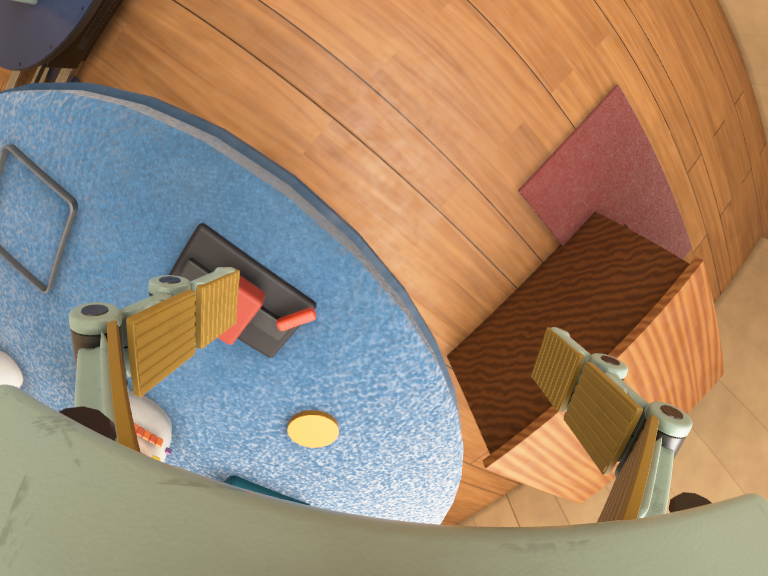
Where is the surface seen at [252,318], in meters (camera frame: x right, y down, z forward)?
(-0.118, 0.027, 0.313)

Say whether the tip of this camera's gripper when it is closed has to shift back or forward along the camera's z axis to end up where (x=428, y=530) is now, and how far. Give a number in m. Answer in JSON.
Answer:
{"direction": "back", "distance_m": 0.171}

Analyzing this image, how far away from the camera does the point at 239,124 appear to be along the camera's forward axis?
0.869 metres

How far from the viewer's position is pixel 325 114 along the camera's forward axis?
2.936 feet

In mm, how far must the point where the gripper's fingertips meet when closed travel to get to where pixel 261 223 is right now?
157

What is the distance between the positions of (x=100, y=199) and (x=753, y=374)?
2.355 m

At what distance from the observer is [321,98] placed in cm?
87.3

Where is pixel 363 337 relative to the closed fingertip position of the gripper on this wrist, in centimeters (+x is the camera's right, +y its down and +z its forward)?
(-2.4, 2.7, 15.6)

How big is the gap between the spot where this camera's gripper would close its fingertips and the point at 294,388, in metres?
0.219

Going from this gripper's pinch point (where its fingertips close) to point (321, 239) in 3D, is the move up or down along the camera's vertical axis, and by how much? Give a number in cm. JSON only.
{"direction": "up", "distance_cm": 6.2}

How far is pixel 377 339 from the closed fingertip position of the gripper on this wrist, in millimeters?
162

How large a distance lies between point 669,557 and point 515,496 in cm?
238.8

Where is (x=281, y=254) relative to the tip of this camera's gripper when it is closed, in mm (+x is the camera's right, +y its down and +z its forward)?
(-92, -50, 105)

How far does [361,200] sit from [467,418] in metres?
1.061

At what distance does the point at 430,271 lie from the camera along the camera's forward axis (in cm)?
115.8

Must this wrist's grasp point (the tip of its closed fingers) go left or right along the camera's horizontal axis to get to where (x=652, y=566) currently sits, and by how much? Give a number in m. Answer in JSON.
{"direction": "right", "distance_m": 0.023}

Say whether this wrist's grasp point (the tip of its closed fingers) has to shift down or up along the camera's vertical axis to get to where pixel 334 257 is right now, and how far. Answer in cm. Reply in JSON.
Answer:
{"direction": "up", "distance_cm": 4.7}

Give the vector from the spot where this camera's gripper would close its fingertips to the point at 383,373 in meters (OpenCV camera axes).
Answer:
(-0.004, 0.069, 0.181)

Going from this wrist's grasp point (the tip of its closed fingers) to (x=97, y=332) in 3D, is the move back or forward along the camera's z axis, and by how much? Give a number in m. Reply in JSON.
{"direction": "back", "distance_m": 0.104}

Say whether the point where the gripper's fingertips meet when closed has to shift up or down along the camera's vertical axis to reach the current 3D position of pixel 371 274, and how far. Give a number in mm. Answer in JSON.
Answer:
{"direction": "up", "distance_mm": 34}
